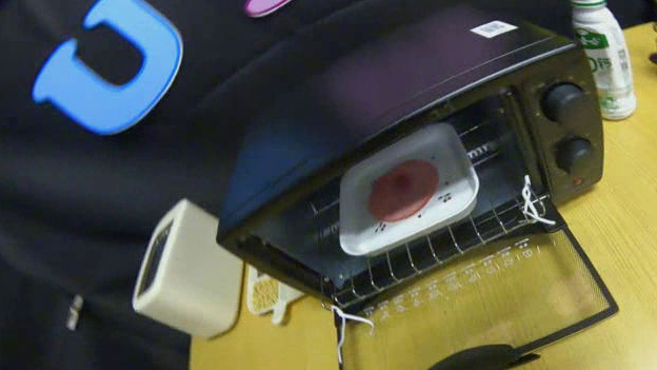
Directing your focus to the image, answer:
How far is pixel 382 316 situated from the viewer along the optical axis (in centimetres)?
35.5

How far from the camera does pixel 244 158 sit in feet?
1.196

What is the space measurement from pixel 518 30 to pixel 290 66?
45.1 centimetres

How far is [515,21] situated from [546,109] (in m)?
0.115

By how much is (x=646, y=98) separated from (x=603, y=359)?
1.296 ft

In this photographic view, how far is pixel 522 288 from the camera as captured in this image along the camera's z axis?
272 mm

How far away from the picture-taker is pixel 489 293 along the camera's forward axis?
0.292 m

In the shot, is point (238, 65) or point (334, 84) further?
point (238, 65)

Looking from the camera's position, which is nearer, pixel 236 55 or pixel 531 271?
pixel 531 271

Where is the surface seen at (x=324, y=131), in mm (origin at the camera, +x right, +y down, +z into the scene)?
(-5, -51, 286)

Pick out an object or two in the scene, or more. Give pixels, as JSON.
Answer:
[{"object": "boxy black toaster oven", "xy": [406, 140]}]

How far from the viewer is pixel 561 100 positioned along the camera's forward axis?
0.199 meters

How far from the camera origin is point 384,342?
13.11 inches

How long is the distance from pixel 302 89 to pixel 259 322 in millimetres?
385

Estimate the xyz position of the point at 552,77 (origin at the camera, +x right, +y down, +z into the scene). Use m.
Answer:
(0.148, -0.097, 0.197)

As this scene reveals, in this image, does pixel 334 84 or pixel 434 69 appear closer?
pixel 434 69

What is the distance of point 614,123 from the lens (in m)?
0.320

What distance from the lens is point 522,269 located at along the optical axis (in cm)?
28.3
